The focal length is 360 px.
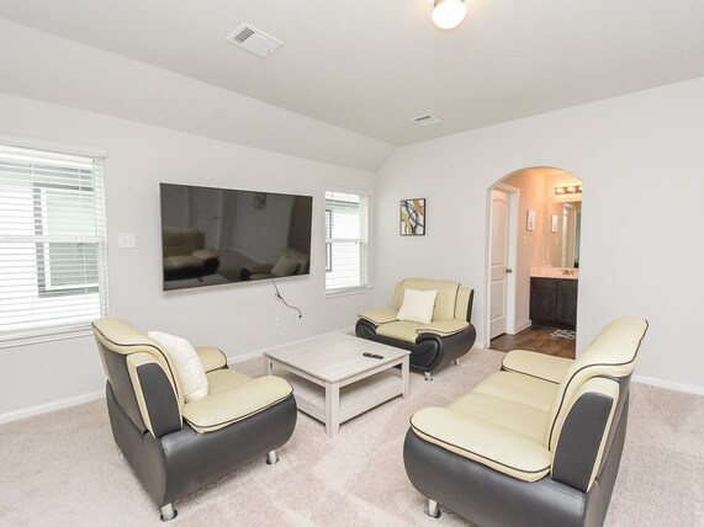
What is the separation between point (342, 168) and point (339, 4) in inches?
114

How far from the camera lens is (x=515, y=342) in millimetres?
4837

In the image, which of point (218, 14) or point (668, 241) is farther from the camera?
point (668, 241)

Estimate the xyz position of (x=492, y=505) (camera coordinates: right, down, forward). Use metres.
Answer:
(0.56, 0.97, 1.43)

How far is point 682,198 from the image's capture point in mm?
3205

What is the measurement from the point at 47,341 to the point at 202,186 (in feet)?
5.94

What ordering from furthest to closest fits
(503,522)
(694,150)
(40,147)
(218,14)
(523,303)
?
(523,303)
(694,150)
(40,147)
(218,14)
(503,522)

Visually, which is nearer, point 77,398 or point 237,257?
point 77,398

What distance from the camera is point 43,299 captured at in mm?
2759

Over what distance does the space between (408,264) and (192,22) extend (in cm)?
378

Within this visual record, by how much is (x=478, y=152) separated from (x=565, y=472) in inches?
150

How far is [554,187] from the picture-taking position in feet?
20.0

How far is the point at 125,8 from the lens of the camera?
6.78 feet

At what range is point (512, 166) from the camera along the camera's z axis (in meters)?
4.15

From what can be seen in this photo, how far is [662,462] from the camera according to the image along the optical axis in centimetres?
221

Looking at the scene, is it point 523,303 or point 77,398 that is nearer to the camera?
point 77,398

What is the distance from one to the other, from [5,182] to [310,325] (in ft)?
10.6

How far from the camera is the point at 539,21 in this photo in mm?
2253

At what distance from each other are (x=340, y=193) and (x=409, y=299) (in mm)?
1869

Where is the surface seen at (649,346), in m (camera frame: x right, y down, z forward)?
(2.77, 0.78, 3.39)

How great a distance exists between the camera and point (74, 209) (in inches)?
112

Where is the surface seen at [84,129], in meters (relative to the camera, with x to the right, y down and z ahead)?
(-2.16, -1.08, 2.84)

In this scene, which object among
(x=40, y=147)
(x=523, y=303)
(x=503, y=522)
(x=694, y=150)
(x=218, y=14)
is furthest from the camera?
(x=523, y=303)
